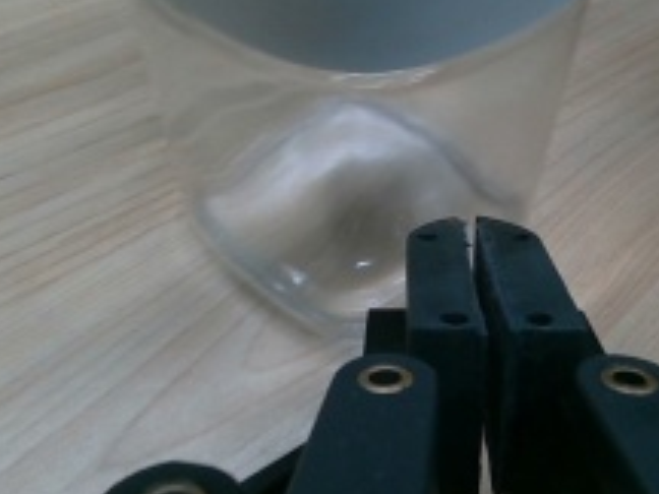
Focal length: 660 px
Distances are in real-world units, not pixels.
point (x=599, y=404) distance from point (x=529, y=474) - 20 millimetres.
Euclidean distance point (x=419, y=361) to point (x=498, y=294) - 17 millimetres.
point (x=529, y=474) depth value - 81 millimetres.
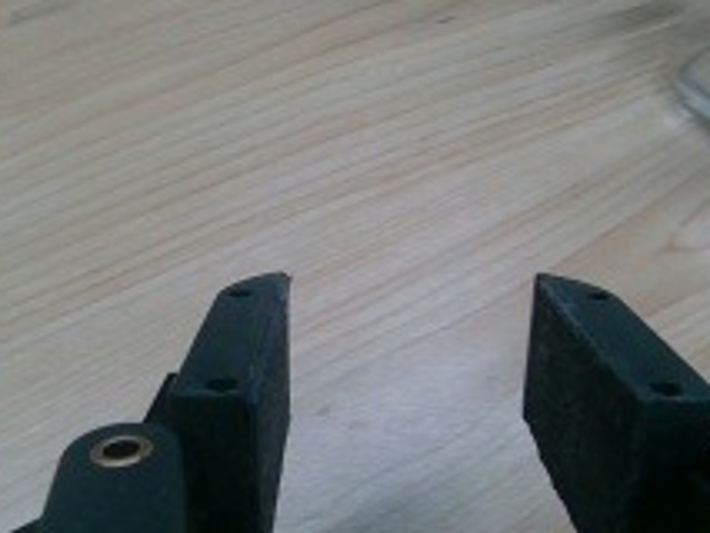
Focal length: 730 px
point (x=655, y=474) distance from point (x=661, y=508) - 4 millimetres.
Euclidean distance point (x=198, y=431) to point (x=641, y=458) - 46 millimetres.
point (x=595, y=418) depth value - 84 millimetres.
